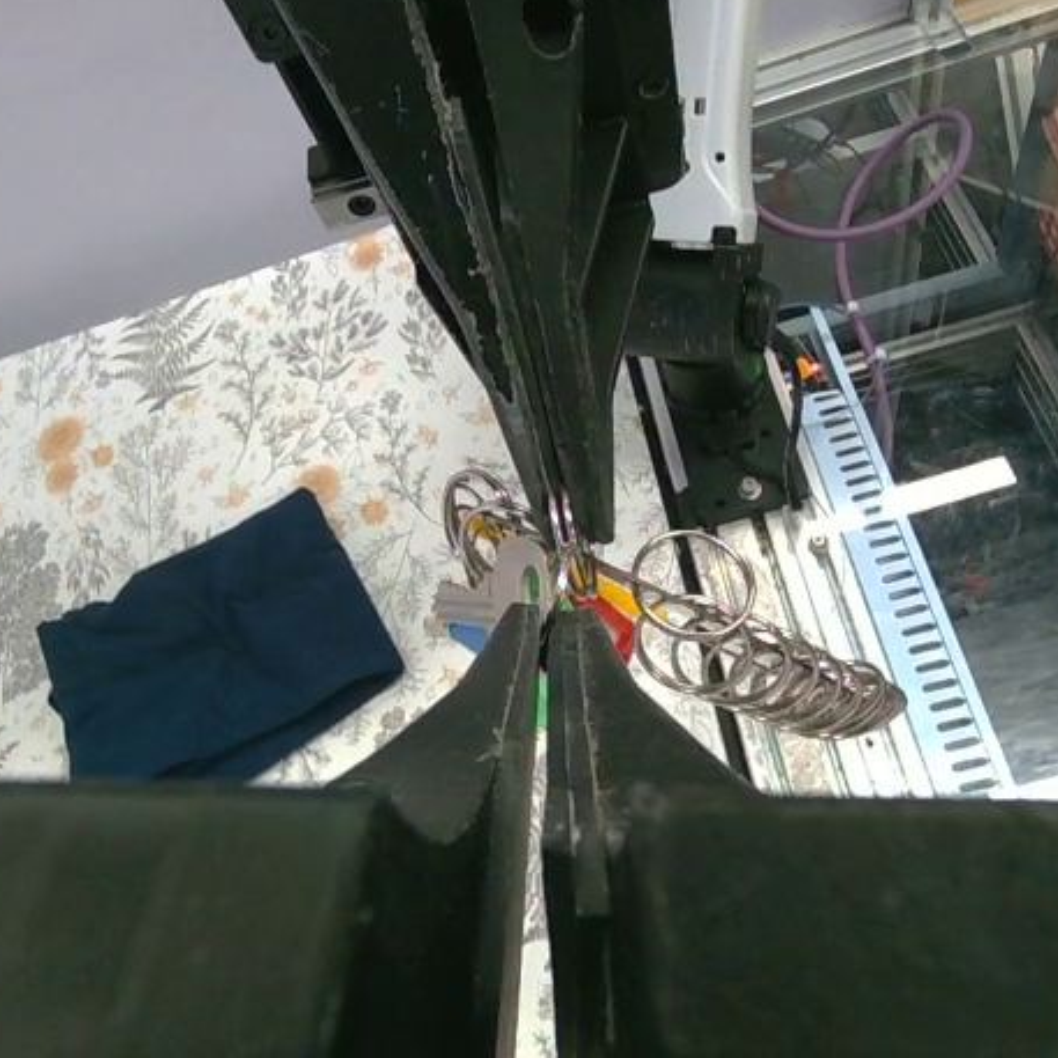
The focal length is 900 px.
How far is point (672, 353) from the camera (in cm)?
50.4
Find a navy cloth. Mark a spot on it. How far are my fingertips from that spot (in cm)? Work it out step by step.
Where the fingertips would meet: pixel (540, 627), depth ≈ 14.9 cm
Navy cloth: pixel (246, 642), depth ≈ 57.5 cm
Forward = object depth − fingertip depth = 57.5 − 14.9 = 42.6 cm
Right of the fingertips ≈ -19.9 cm
Down from the fingertips ≈ 6.3 cm
Distance = √(forward² + right² + down²) = √(42.6² + (-19.9)² + 6.3²) = 47.4 cm
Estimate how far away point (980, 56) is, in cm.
69.5
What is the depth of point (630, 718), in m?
0.094
